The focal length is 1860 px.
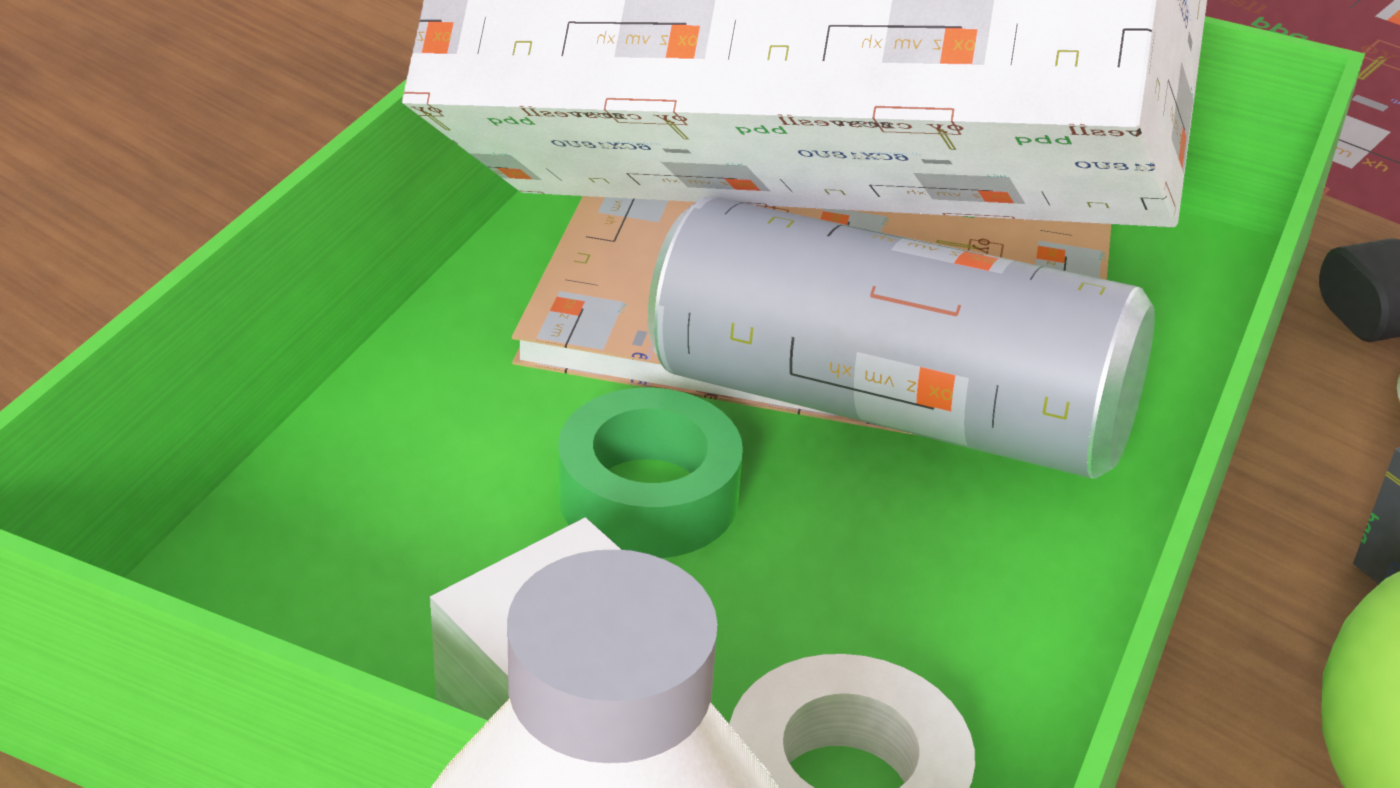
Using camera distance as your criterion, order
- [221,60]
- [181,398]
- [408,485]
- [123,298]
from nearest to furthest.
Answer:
[181,398]
[408,485]
[123,298]
[221,60]

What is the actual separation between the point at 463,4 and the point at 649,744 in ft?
0.979

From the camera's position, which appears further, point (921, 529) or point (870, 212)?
point (870, 212)

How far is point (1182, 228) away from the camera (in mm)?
650

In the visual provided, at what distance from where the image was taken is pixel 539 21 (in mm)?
498

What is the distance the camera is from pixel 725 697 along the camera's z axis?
0.469 metres

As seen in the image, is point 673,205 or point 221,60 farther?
point 221,60

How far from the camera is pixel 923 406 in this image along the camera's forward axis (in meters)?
0.500

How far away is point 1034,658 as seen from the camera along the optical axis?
19.08 inches

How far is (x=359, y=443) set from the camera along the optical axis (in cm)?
53.9

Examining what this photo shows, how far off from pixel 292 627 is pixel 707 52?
18.3cm

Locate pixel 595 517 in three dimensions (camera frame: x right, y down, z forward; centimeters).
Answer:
(-2.8, 3.3, 50.3)

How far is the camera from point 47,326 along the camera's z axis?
0.579 metres

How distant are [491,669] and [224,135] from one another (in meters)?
0.324

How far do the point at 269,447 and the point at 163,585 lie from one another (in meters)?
0.060

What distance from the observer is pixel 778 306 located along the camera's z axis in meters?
0.507

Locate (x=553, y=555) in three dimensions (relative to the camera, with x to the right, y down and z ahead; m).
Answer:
(-0.035, 0.038, 0.442)

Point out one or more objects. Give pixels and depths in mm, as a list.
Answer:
- can [903,333]: 495 mm
